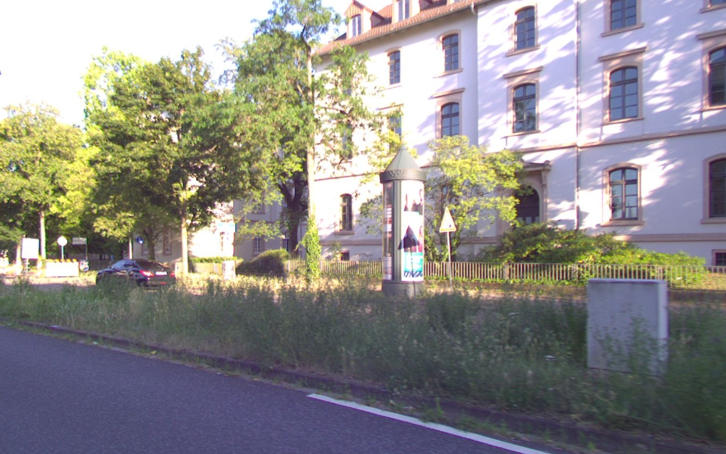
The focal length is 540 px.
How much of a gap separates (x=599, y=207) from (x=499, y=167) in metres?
5.01

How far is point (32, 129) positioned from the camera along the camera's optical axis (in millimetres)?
47398

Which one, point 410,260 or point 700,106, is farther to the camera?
point 700,106

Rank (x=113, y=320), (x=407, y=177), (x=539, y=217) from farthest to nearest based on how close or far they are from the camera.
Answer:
1. (x=539, y=217)
2. (x=407, y=177)
3. (x=113, y=320)

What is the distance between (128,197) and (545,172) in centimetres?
2340

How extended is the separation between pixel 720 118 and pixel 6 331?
24.4 meters

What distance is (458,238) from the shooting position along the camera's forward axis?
92.2 feet

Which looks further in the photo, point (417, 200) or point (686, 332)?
point (417, 200)

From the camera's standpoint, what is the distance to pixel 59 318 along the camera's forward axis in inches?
367

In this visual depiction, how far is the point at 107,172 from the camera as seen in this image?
26.1 metres

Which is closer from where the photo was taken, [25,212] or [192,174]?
[192,174]

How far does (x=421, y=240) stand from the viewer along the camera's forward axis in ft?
64.1

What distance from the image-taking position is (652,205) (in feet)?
76.0

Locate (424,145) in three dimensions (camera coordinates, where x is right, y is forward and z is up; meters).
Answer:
(3.20, 29.55, 4.24)

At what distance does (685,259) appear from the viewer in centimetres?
1948

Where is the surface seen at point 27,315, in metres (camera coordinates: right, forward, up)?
(-6.54, 9.83, -1.67)

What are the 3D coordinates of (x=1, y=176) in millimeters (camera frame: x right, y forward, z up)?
(-31693, 44442, 4337)

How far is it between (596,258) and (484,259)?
4.11m

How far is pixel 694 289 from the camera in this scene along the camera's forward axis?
1752 cm

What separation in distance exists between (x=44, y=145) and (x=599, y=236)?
4795 centimetres

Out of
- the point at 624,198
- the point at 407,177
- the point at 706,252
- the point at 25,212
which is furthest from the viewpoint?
the point at 25,212

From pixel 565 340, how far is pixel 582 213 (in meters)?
19.5

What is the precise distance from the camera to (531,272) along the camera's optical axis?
69.1ft
